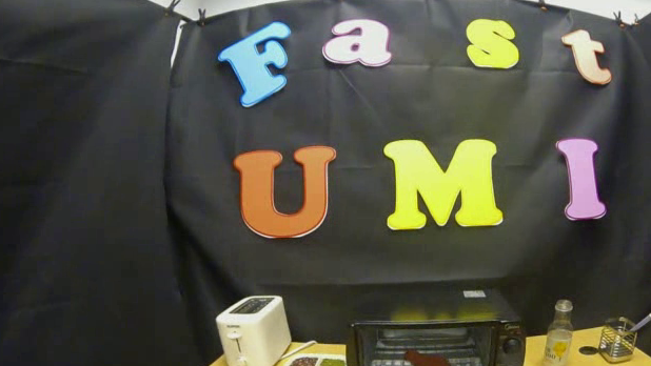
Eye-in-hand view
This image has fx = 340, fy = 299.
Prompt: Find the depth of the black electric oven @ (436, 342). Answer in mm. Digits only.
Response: 671

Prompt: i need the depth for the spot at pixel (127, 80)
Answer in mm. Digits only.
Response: 884

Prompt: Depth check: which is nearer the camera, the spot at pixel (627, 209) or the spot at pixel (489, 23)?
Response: spot at pixel (627, 209)

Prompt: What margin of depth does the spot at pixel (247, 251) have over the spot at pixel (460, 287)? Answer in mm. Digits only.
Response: 134

